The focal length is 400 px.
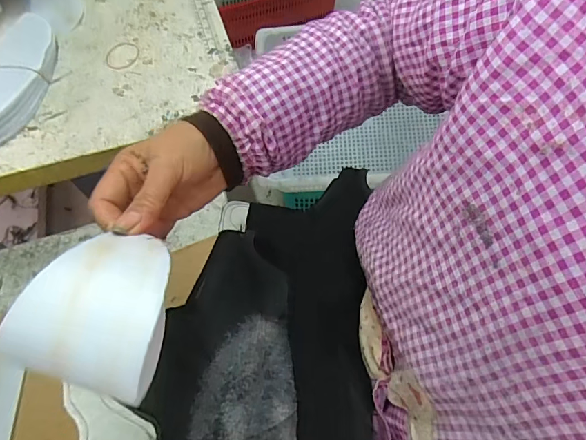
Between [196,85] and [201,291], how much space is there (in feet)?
0.907

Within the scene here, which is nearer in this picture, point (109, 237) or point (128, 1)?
point (109, 237)

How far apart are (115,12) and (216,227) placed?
397mm

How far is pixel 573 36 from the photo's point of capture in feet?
0.542

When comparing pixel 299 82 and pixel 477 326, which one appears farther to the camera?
pixel 299 82

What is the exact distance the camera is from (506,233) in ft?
0.704

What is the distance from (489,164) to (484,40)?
0.083 metres

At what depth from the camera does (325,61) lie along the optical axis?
0.327 m

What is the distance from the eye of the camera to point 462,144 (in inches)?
9.11

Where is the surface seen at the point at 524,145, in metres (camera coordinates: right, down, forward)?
(0.119, -0.039, 0.197)

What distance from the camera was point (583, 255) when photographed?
0.175m

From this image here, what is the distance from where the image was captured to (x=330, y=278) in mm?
464

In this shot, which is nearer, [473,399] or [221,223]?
[473,399]

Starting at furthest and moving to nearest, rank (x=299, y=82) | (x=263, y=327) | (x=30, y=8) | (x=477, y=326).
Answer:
(x=30, y=8) > (x=263, y=327) > (x=299, y=82) > (x=477, y=326)

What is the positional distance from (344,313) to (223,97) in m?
0.277

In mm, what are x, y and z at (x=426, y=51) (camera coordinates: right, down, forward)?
(103, -129, 289)

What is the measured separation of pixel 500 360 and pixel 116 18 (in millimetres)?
671

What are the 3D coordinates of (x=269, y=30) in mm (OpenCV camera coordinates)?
(-57, -468, 940)

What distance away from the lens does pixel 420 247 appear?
11.48 inches

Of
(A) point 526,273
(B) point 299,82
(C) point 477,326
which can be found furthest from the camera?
(B) point 299,82

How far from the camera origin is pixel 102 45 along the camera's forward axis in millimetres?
578

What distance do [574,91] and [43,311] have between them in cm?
27.7

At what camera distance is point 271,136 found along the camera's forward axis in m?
0.316
